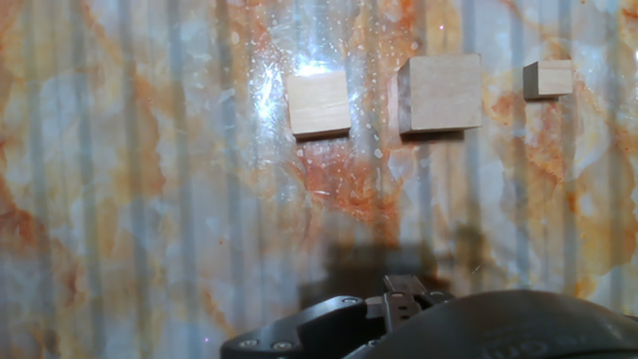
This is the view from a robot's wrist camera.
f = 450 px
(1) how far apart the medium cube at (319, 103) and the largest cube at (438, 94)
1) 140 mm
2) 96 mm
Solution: 2
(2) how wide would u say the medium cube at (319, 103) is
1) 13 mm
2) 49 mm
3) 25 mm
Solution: 2
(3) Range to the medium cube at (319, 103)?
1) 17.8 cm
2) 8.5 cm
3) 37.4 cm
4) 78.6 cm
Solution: 3
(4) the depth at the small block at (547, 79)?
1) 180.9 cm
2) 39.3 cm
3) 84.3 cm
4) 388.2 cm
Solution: 2
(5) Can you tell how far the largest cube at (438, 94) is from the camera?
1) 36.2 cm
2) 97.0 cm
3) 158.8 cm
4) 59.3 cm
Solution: 1
